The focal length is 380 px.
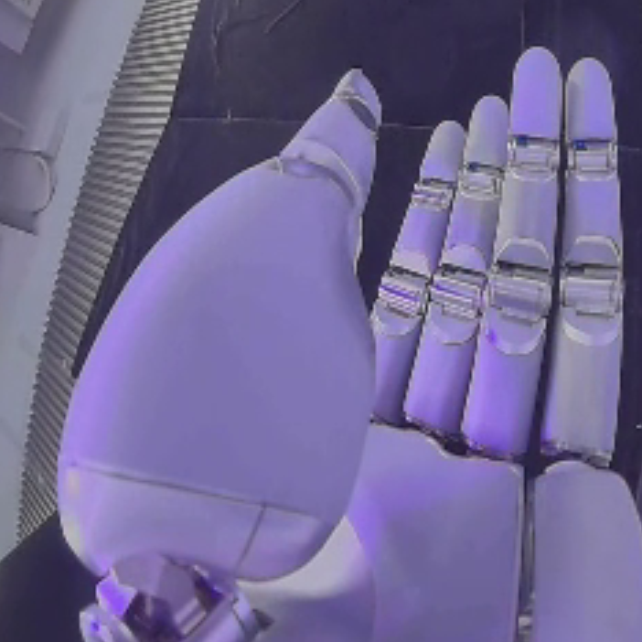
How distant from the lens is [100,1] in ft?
5.123

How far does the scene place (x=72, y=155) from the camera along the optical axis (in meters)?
1.525

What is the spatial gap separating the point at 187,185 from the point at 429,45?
28.54 inches

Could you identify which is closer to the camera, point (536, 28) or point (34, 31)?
point (536, 28)

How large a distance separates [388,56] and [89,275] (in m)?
1.284

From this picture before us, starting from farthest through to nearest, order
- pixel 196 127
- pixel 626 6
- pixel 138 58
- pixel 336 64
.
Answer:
1. pixel 138 58
2. pixel 196 127
3. pixel 336 64
4. pixel 626 6

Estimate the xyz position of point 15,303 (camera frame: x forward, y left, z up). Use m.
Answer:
(1.548, 1.551, -0.020)

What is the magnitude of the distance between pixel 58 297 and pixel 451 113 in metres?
1.645

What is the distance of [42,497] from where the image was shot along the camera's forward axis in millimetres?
1367

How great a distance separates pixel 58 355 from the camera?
54.52 inches

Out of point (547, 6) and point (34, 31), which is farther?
point (34, 31)

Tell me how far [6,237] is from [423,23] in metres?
2.085

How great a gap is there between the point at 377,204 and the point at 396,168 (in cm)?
7.0

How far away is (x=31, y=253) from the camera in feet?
5.155

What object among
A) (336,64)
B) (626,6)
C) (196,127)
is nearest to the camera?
(626,6)

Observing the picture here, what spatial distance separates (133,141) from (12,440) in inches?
53.43

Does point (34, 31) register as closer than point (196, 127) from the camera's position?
No

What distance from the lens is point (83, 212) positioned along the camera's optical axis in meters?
1.402

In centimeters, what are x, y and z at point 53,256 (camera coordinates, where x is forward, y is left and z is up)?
(150.3, 127.1, 17.8)

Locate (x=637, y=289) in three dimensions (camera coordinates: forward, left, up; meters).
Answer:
(0.490, -0.523, 0.009)

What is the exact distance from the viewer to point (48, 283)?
150.3 cm

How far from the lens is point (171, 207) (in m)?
1.029

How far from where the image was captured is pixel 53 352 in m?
1.413
